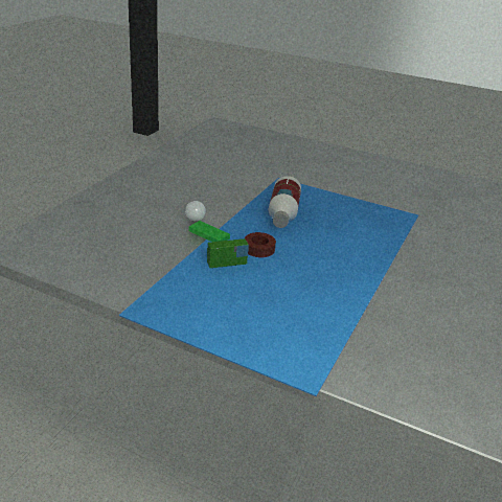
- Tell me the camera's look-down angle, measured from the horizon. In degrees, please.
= 32
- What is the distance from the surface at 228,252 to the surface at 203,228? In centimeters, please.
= 12.3
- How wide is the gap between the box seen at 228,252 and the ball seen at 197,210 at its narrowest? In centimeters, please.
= 13.7
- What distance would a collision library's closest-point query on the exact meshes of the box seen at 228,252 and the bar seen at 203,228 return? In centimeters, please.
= 5.1
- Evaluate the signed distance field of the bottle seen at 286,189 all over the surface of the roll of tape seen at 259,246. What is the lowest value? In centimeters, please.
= 3.8
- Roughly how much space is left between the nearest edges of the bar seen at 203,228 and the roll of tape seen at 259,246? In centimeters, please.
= 3.4
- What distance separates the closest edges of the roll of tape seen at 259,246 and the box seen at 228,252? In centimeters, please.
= 1.5
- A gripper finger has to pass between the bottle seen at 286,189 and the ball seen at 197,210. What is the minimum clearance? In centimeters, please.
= 12.4
